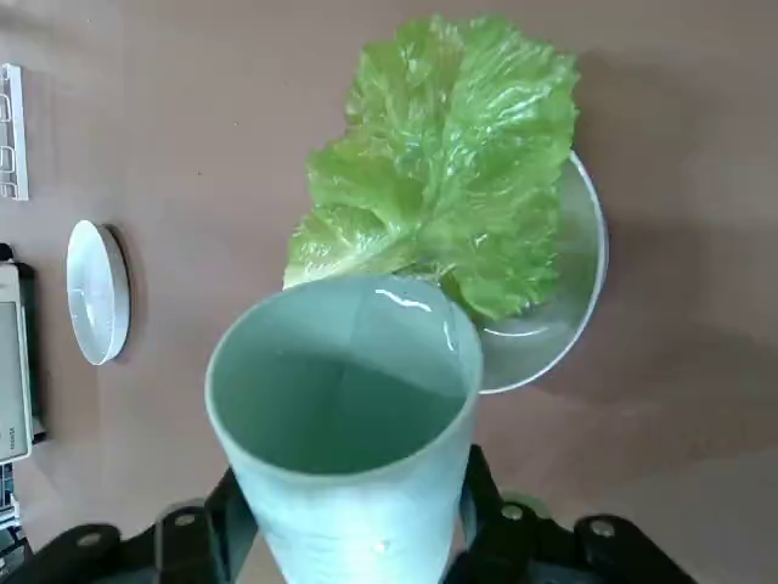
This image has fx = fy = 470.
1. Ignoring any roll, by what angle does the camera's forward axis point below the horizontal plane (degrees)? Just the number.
49
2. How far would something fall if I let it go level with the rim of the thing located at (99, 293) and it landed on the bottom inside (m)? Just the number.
0.014
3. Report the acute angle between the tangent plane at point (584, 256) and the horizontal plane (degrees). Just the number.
16
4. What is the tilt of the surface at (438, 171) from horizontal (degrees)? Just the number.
21
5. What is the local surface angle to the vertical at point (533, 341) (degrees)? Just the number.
59
